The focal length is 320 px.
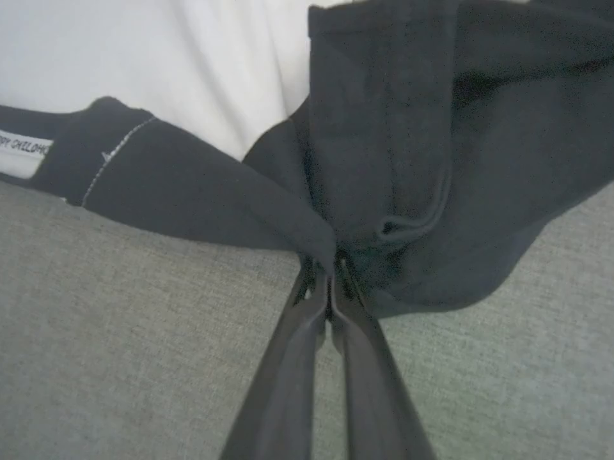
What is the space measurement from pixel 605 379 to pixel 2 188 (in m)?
0.269

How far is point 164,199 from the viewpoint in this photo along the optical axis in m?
0.123

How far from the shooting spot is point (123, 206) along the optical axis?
125 millimetres

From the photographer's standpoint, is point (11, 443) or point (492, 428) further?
point (11, 443)

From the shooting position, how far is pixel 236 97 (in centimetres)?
13.3

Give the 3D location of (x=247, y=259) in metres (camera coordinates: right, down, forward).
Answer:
(-0.024, 0.012, 0.129)

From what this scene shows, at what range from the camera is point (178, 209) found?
0.123 meters

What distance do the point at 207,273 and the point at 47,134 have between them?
99 mm

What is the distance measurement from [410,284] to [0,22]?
26.8cm

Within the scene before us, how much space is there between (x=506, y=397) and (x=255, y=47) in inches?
6.59

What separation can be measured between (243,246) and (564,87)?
133 millimetres

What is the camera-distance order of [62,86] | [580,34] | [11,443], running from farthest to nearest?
[62,86]
[11,443]
[580,34]

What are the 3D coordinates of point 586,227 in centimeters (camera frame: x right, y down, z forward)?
(10.7, -0.1, 11.6)

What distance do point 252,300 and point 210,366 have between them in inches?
1.17

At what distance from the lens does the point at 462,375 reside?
0.359 ft

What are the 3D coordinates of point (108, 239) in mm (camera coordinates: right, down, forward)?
(-88, 4, 140)

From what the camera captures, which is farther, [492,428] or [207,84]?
[207,84]

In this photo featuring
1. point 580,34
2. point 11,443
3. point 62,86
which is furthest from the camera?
point 62,86

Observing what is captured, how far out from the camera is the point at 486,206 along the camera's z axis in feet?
0.352

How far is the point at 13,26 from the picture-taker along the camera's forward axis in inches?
6.88

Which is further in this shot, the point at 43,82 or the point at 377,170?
the point at 43,82

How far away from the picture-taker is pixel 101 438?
0.406ft

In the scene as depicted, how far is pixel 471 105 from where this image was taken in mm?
116
